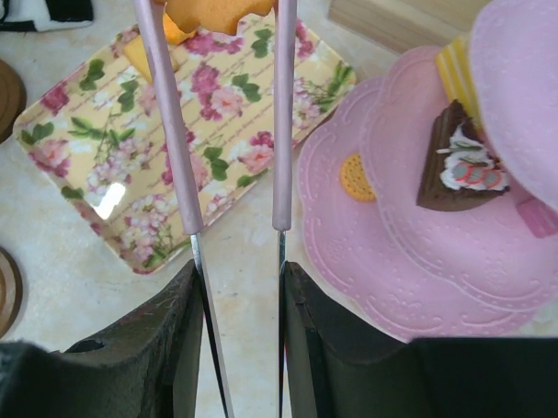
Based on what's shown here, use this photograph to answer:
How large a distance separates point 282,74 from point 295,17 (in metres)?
0.019

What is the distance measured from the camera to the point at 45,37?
416 mm

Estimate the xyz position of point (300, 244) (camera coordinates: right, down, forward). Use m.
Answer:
(0.020, 0.034, 0.384)

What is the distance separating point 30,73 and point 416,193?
1.322 feet

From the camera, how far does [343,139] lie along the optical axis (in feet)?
1.314

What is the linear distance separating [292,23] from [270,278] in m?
0.273

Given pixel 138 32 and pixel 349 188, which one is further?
pixel 138 32

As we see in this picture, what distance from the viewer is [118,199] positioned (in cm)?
37.9

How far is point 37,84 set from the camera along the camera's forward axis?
404mm

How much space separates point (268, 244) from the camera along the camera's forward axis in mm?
382

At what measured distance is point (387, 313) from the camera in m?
0.364

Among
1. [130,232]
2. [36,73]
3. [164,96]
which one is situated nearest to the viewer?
[164,96]

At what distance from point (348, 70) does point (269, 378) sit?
31.0 cm

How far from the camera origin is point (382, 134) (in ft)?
0.942

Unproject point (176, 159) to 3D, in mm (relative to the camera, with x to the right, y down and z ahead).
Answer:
(-37, -18, 142)

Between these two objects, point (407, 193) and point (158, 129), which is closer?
point (407, 193)

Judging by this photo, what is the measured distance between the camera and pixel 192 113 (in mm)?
400
